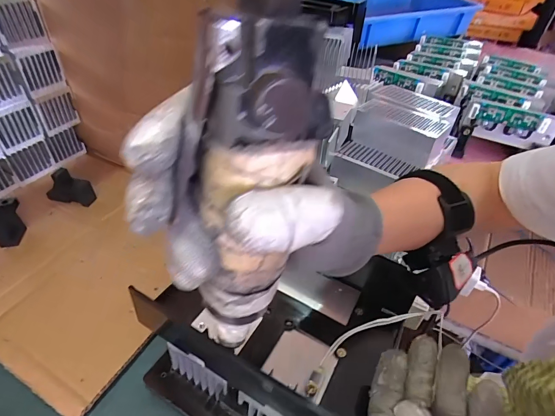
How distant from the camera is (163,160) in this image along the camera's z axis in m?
0.118

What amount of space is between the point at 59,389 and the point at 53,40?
1.456 feet

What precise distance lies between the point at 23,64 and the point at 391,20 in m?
0.818

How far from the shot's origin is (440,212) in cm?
26.4

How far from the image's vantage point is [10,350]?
0.996 feet

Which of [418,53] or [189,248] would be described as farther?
[418,53]

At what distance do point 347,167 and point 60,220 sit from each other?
0.393m

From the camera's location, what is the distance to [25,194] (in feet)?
1.541

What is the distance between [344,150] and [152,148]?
1.377 ft

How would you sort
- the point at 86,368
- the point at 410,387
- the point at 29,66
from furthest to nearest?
the point at 29,66, the point at 86,368, the point at 410,387

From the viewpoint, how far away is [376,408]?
0.208 meters

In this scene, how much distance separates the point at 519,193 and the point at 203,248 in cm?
26.2

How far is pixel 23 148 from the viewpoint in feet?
1.529

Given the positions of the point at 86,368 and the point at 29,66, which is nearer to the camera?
the point at 86,368

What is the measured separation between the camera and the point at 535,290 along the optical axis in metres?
0.705

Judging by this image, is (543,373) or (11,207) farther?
(11,207)

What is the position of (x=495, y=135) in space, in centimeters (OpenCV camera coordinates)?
(35.5, -11.9, 56.3)

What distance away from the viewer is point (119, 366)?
299 mm

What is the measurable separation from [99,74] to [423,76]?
1.842 ft

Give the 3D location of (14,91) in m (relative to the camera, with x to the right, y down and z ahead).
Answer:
(-0.348, -0.154, 0.437)

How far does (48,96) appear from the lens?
1.555ft

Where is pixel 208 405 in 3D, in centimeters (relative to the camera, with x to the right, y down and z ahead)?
(-5.3, 15.0, 25.7)

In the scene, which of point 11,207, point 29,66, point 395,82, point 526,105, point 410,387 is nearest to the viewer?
point 410,387
